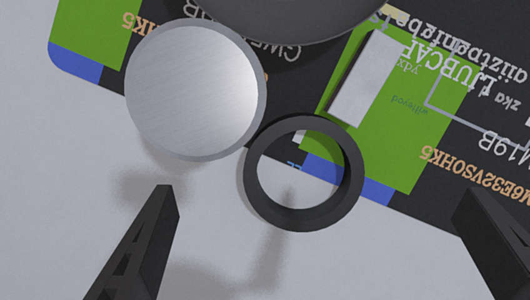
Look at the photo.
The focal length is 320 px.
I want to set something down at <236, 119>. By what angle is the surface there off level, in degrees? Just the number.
0
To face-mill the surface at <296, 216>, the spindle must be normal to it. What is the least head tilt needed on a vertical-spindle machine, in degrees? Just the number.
90
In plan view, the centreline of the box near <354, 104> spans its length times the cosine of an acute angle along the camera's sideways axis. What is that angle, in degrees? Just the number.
62
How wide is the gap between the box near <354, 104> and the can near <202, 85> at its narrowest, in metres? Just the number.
0.05
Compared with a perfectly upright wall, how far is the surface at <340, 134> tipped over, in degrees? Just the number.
90
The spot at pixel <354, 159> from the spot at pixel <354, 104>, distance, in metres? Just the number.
0.04
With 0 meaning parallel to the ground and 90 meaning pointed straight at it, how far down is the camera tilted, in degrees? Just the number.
77
